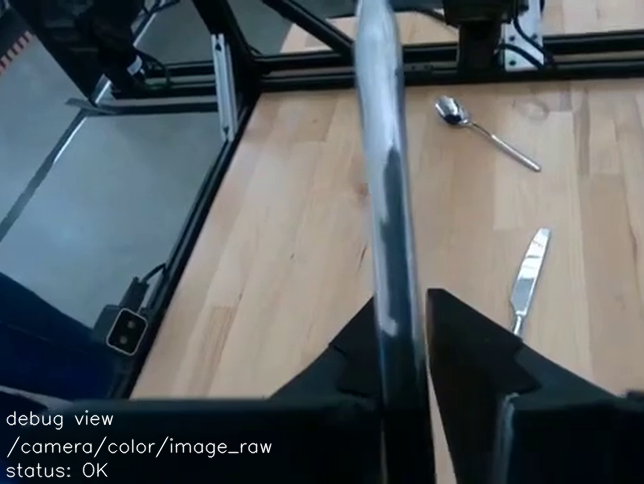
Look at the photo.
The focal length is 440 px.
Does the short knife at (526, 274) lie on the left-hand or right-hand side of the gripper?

That's right.

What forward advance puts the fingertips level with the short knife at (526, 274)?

31.9 cm from the fingertips.

